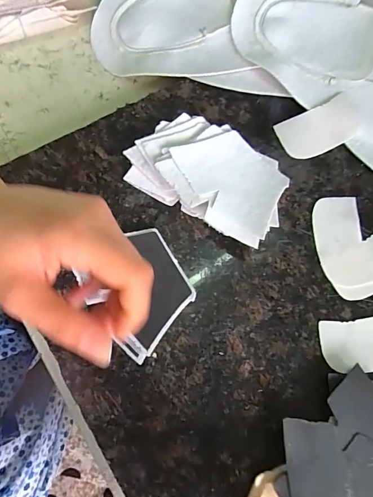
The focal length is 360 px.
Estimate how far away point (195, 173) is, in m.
0.312
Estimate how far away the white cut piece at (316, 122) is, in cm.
35.5
